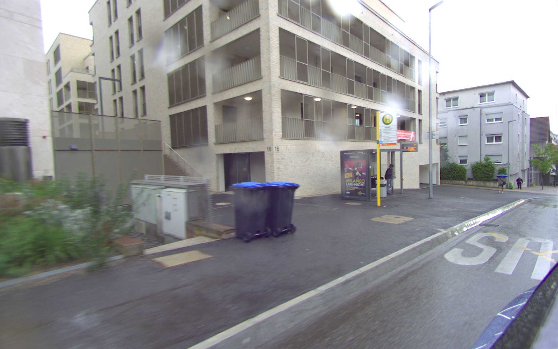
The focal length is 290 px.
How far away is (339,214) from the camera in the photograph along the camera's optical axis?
29.1ft

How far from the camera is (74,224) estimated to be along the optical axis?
4302 mm

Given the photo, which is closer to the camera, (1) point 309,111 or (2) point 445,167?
(1) point 309,111

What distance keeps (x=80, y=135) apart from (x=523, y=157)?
5301cm

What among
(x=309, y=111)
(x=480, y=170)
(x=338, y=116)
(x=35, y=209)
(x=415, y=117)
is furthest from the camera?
(x=480, y=170)

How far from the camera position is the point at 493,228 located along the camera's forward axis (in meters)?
8.19

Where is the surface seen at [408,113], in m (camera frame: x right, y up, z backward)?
(12.20, 5.09, -26.41)

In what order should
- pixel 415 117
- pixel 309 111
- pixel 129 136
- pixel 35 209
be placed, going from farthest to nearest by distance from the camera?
pixel 415 117
pixel 309 111
pixel 129 136
pixel 35 209

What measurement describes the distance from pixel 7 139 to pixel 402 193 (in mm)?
18145

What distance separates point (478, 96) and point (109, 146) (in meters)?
46.0

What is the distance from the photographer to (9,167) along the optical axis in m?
9.33

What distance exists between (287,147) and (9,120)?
10.6 metres

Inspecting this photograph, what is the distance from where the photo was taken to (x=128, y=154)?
45.4 ft

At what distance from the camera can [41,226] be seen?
3.99 meters

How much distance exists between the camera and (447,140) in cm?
4314

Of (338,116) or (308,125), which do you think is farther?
(338,116)

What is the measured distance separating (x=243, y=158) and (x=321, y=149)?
5912mm

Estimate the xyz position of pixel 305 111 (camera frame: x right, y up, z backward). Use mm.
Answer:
(1652, 3101, -15546)

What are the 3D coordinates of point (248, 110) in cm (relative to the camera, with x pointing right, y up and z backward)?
(-178, 381, -1889)

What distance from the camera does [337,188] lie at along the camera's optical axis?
17888mm

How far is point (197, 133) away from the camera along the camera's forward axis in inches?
724

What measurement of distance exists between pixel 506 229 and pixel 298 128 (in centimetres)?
1165
